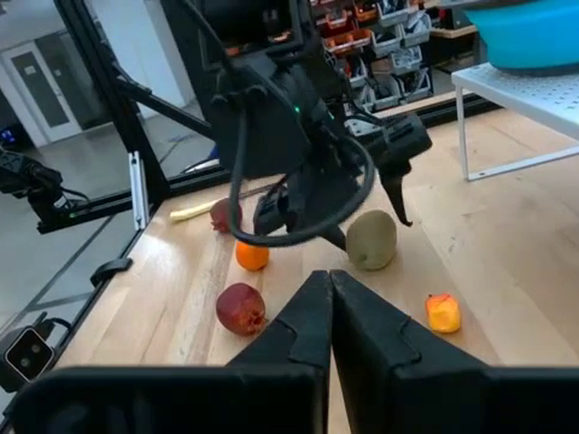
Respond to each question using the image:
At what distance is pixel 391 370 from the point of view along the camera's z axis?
57 millimetres

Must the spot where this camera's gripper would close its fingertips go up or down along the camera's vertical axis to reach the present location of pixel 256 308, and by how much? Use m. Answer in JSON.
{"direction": "down", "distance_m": 0.065}

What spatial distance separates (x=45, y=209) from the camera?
2.585ft

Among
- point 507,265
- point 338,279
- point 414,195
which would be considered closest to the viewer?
point 338,279

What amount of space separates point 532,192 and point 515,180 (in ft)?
0.114

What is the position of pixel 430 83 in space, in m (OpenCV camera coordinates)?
(0.814, -0.773, 2.253)

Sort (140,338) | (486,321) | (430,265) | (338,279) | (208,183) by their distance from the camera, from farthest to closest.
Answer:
(208,183)
(140,338)
(430,265)
(486,321)
(338,279)

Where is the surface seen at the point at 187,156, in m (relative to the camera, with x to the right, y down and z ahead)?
(-1.065, -0.634, 4.053)

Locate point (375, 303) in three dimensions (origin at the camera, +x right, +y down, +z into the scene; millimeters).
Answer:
(18, 18, 82)

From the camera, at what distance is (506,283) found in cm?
33.1

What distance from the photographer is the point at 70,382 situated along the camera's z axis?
34 millimetres

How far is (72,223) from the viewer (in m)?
0.805

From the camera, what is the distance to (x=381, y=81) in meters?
2.288

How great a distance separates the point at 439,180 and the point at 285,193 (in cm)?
26.0

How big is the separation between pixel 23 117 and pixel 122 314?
531.6 cm

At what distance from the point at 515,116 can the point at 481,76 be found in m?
0.292

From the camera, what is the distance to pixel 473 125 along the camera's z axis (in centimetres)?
65.4

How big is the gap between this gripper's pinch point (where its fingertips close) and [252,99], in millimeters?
164

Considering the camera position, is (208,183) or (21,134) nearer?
(208,183)

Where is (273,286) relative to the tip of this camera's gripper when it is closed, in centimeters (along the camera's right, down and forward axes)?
(-2.8, 5.7, 31.6)

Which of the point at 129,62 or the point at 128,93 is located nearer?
the point at 128,93

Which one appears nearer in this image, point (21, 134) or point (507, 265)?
point (507, 265)

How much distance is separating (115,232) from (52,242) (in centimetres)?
63.0

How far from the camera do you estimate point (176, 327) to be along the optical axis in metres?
0.410

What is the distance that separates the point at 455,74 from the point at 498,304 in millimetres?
270

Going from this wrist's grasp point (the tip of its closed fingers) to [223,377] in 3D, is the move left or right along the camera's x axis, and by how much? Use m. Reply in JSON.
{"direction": "left", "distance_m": 0.016}

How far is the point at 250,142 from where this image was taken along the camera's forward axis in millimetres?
256
